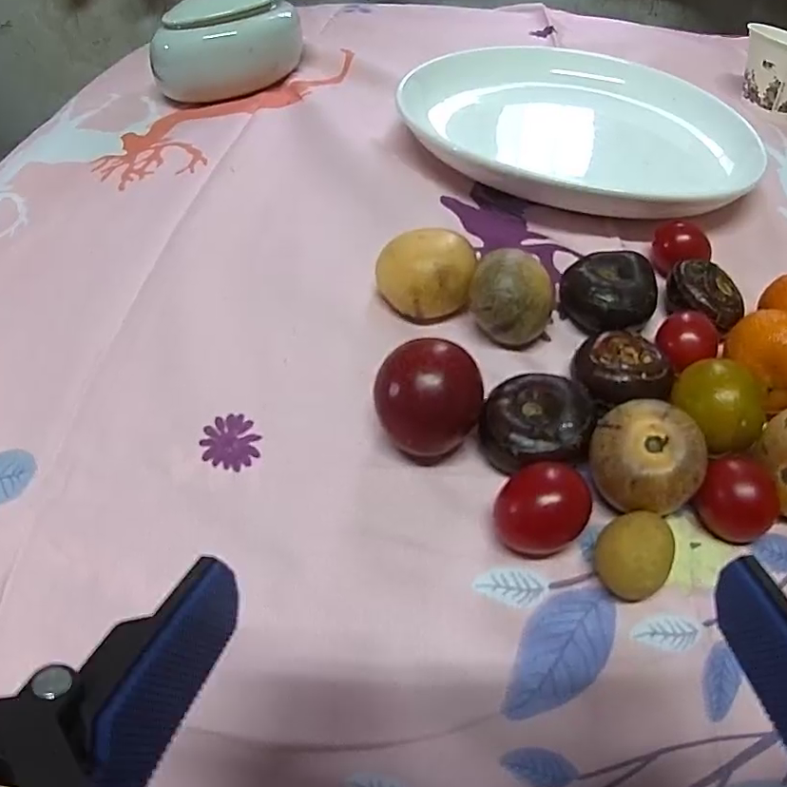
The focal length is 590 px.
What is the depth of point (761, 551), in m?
0.194
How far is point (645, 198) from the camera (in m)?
0.279
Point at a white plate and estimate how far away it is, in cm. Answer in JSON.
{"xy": [562, 128], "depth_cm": 38.6}
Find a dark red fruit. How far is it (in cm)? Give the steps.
Location: (430, 391)
Endpoints: (403, 343), (455, 448)
Apparent size = √((455 − 403)² + (448 − 343)²) = 117 px
Real size ≈ 4.1 cm
Depth = focal length × real size / apparent size = 590 × 4.1 / 117 = 20.7 cm
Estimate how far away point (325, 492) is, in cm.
20.4
